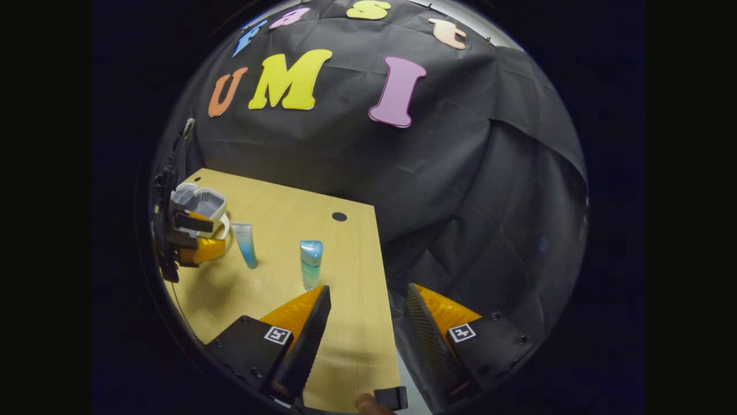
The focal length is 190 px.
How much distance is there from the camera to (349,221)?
2.350 feet

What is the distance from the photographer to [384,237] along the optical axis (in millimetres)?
1009

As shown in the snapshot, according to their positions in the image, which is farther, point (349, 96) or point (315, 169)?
point (315, 169)

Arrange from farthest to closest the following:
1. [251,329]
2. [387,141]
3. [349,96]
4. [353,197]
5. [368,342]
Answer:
[353,197], [387,141], [349,96], [368,342], [251,329]

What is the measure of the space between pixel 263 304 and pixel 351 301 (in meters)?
0.209

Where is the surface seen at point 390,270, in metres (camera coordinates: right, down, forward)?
(0.167, 0.336, 1.202)

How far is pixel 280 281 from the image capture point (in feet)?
1.314

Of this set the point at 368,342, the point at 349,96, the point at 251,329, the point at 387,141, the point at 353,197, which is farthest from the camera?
the point at 353,197

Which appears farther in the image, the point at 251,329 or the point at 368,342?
the point at 368,342

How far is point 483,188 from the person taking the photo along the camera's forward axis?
0.769m

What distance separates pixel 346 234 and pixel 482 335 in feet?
1.951

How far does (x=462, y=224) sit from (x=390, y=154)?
0.541 m

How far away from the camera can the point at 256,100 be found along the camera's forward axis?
20.64 inches

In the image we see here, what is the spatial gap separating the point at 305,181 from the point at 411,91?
2.034 ft

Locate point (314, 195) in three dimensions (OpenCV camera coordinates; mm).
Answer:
(-223, -149, 808)

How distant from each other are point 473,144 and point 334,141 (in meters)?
0.616

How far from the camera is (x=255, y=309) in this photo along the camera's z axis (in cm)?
31.4

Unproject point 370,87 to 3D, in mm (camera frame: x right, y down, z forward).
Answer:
(21, -577, 528)

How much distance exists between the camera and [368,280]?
0.497 metres

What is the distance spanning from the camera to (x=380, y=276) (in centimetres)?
52.4

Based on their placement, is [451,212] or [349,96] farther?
[451,212]

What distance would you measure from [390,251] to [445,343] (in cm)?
102.4

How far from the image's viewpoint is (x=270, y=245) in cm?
48.9
